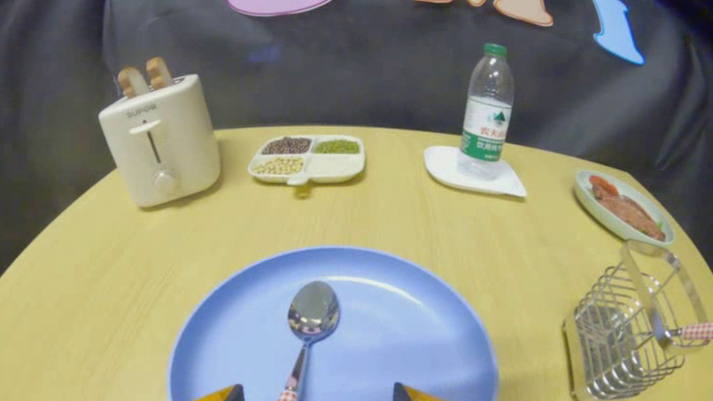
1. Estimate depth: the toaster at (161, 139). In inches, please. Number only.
12.9
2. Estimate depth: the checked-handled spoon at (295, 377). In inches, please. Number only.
6.3
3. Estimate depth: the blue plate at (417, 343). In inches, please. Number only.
7.8
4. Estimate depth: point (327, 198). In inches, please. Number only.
14.9
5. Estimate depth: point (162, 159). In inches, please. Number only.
13.5
